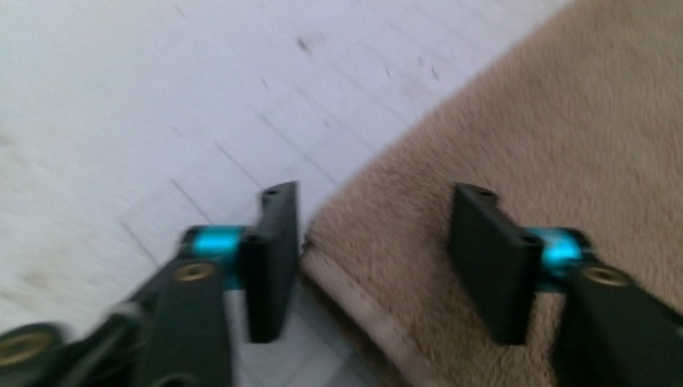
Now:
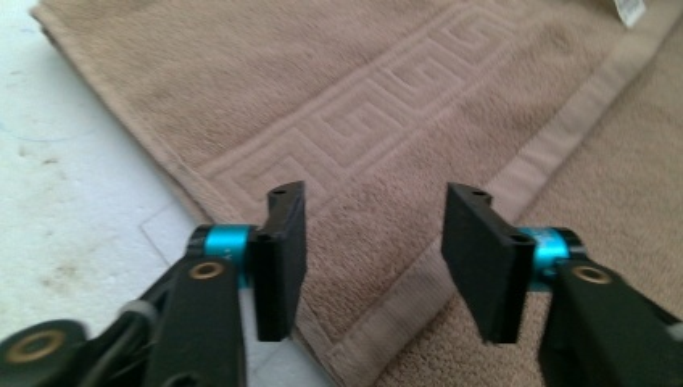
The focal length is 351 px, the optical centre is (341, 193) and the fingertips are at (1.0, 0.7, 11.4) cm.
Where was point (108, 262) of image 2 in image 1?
[84, 265]
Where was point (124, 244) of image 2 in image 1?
[103, 243]
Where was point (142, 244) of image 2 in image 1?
[125, 242]
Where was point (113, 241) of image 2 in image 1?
[89, 239]
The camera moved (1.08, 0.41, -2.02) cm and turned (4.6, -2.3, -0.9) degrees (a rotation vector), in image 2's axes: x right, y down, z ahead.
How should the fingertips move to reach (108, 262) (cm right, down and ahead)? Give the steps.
Same point in image 1: (84, 265)
Lens distortion: small
With the camera's turn undone = (84, 265) rotated by (-4.6, 2.3, 0.9) degrees = (99, 288)
Parallax in y = 288 - 262 = 26 px
Pixels from centre = 288 - 193 = 95 px
Depth = (focal length × move down - pixels from centre × move ahead) / parallax = (351 × 0.41 - 95 × (-2.02)) / 26 = (143.91 - (-191.9)) / 26 = 335.81 / 26 = 12.9 cm
Right of the camera = (x - centre x) × depth / focal length = (108 - 341) × 12.9 / 351 = -8.6 cm
Down from the camera = (y - centre y) × depth / focal length = (262 - 193) × 12.9 / 351 = 2.5 cm
Offset = (right, down, depth) - fingertips = (-8.6, 2.5, 12.9) - (1.0, 0.7, 11.4) = (-9.6, 1.8, 1.5) cm
Between the fingers? no
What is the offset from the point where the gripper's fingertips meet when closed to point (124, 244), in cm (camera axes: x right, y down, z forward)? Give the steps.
Same point in image 1: (103, 243)
Lens distortion: small
With the camera's turn undone = (103, 243) rotated by (-4.6, 2.3, 0.9) degrees = (119, 267)
Parallax in y = 267 - 244 = 23 px
Pixels from centre = 267 - 193 = 74 px
Depth = (focal length × move down - pixels from centre × move ahead) / parallax = (351 × 0.41 - 74 × (-2.02)) / 23 = (143.91 - (-149.48)) / 23 = 293.39 / 23 = 12.8 cm
Right of the camera = (x - centre x) × depth / focal length = (124 - 341) × 12.8 / 351 = -7.9 cm
Down from the camera = (y - centre y) × depth / focal length = (244 - 193) × 12.8 / 351 = 1.9 cm
Offset = (right, down, depth) - fingertips = (-7.9, 1.9, 12.8) - (1.0, 0.7, 11.4) = (-8.9, 1.2, 1.4) cm
Between the fingers? no
